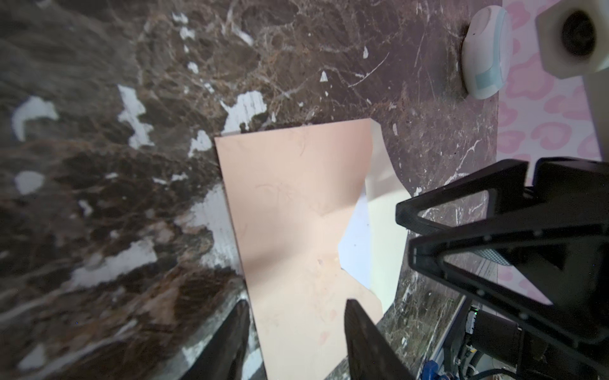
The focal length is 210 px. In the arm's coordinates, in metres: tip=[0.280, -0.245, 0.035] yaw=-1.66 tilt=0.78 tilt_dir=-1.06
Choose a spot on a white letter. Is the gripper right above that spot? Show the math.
White letter: at (357, 243)
Going straight down, the gripper lands at: (261, 287)
Gap right in the image ~ 0.085 m
Gap up in the image ~ 0.007 m
Image right, in the arm's axes = (cos(yaw), sin(yaw)) = (cos(-1.66), sin(-1.66)) = (-0.089, -0.996)
Image up, in the arm's axes = (-sin(yaw), cos(yaw)) = (0.996, -0.089)
Move = gap right * image right + gap up * image up = 0.085 * (-0.089, -0.996) + 0.007 * (0.996, -0.089) = (-0.001, -0.085) m
New position = tip + move = (0.280, -0.245) + (-0.001, -0.085) = (0.279, -0.330) m
Distance to move = sqrt((-0.001)**2 + (-0.085)**2) = 0.085 m
Lined up (within 0.02 m)? 0.085 >= 0.02, so no
